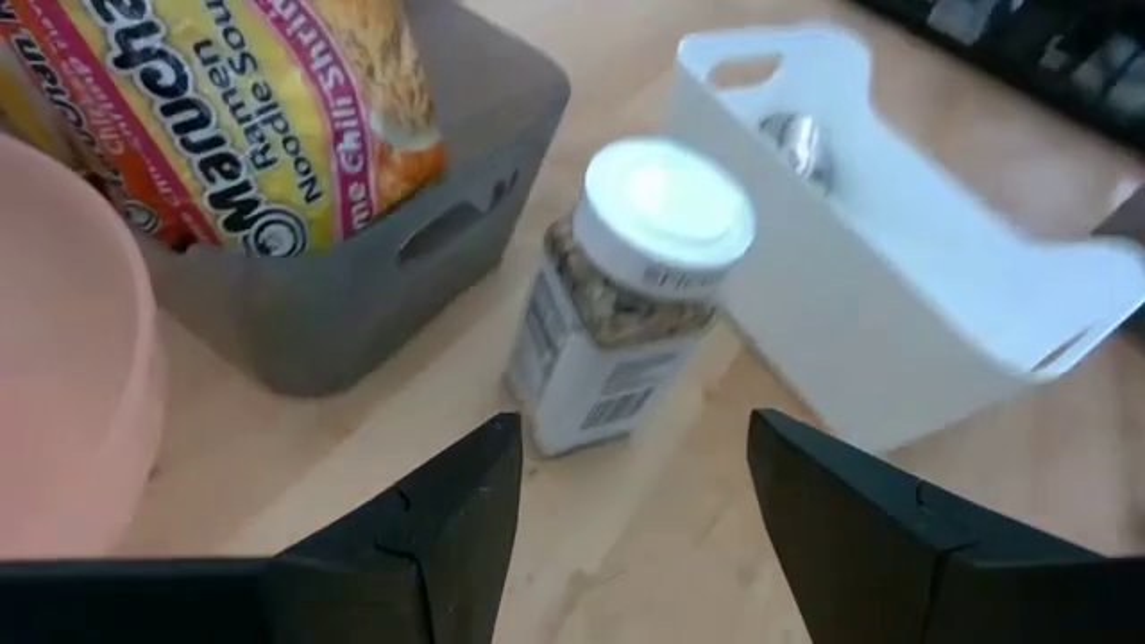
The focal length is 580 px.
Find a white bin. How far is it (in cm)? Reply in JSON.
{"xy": [895, 306], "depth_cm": 20.4}
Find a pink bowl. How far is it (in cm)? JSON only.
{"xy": [52, 374], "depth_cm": 17.1}
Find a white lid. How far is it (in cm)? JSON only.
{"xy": [668, 194], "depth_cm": 14.5}
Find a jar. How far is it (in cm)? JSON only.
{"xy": [616, 306], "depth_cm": 15.0}
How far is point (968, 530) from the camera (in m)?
0.061
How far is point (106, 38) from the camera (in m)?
0.151
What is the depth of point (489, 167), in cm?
18.6
